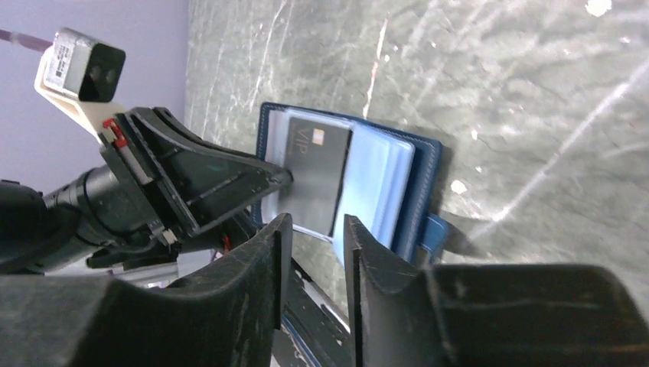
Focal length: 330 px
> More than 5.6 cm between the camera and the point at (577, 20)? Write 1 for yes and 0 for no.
1
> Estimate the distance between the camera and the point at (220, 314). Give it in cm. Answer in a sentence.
The depth of the point at (220, 314) is 6.4 cm.
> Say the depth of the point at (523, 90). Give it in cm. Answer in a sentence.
The depth of the point at (523, 90) is 15.1 cm.
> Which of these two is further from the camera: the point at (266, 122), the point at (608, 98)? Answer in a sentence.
Between the point at (266, 122) and the point at (608, 98), the greater distance from the camera belongs to the point at (266, 122).
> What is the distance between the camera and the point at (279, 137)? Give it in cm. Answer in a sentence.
Judging by eye, the point at (279, 137) is 25.7 cm from the camera.
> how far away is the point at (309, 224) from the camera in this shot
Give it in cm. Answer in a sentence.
In camera coordinates, the point at (309, 224) has a depth of 26.5 cm.
